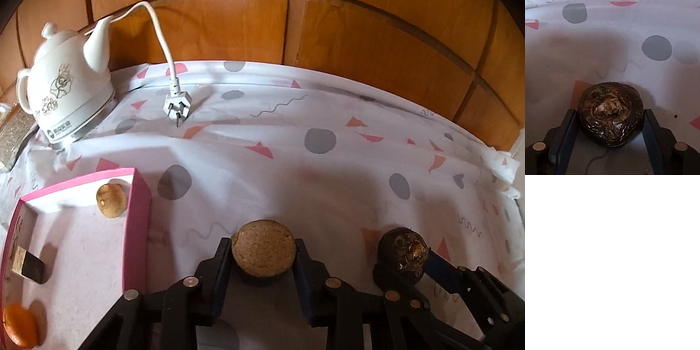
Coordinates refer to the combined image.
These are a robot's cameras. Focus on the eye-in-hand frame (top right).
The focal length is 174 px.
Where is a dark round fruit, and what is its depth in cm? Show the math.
Position in the image: (610, 115)
Endpoints: (580, 121), (643, 107)
Size in pixels = sqrt((643 - 580)^2 + (121 - 107)^2) = 65 px
Real size ≈ 4.2 cm
Depth = focal length * real size / size in pixels = 174 * 4.2 / 65 = 11.2 cm
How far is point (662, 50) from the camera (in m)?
0.165
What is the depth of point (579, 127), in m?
0.112
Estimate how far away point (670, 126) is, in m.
0.118
